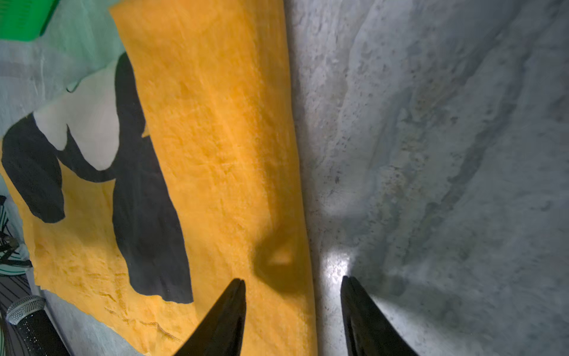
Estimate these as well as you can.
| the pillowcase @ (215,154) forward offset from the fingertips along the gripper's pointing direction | 33 mm |
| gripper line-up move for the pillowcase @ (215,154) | Left by 37 mm, up by 51 mm |
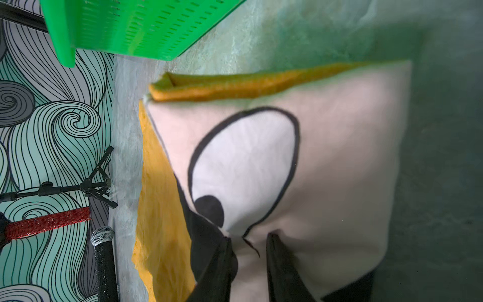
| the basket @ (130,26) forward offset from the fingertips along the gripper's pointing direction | 97 mm |
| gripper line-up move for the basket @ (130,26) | Left by 90 mm, up by 109 mm |
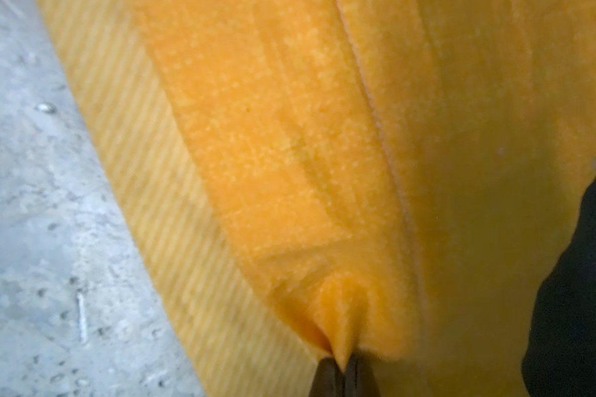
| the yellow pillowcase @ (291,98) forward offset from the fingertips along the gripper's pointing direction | 11 mm |
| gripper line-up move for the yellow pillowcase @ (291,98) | Left by 10 mm, up by 71 mm |
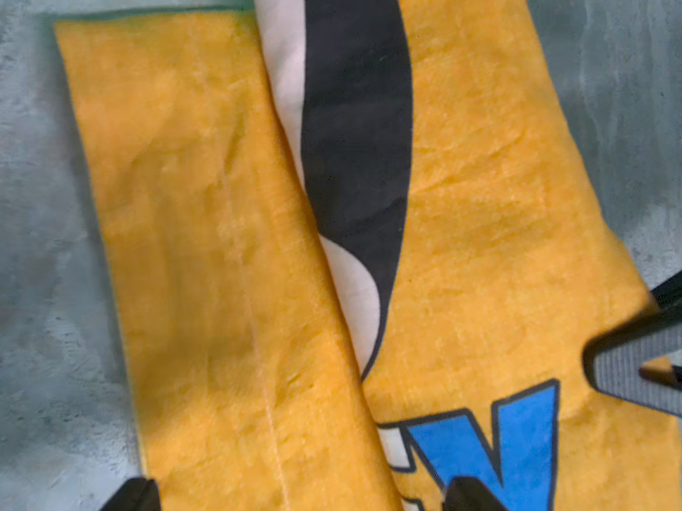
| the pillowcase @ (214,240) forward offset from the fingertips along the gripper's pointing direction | 75 mm |
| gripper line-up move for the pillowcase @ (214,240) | Left by 32 mm, up by 23 mm |
